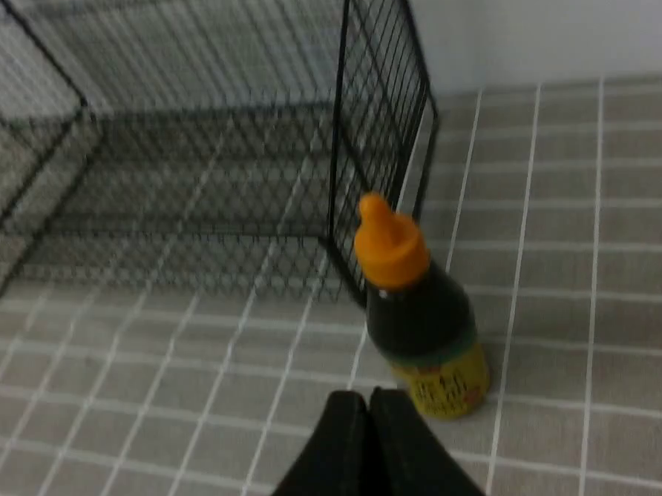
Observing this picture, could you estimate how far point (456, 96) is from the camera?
603 mm

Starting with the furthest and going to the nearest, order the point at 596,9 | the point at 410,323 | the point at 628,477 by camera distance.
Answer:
the point at 596,9, the point at 410,323, the point at 628,477

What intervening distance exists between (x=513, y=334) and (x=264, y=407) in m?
0.182

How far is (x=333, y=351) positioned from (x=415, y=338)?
153mm

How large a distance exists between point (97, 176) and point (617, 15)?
0.501m

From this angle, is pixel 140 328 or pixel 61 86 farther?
pixel 61 86

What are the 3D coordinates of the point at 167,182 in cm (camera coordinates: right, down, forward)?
(-15.9, -6.4, 65.7)

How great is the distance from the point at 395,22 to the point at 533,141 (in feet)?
0.485

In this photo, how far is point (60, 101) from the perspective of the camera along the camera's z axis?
727mm

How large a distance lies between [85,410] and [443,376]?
0.303 metres

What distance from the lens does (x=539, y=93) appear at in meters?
0.577

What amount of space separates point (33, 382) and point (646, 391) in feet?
1.531

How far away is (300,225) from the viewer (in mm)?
573

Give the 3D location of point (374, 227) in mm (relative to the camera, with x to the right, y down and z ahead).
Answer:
(21, -9, 318)

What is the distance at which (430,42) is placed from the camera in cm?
55.3

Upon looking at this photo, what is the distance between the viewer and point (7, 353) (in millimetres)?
592

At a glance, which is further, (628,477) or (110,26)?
(110,26)

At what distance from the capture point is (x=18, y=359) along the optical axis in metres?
0.584

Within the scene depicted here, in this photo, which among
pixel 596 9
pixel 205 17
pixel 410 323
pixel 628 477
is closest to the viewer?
pixel 628 477

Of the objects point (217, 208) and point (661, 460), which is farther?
point (217, 208)

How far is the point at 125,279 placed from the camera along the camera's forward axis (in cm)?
60.1

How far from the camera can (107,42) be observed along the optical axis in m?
0.647

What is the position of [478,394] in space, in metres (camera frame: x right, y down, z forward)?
(0.090, 0.090, 0.411)
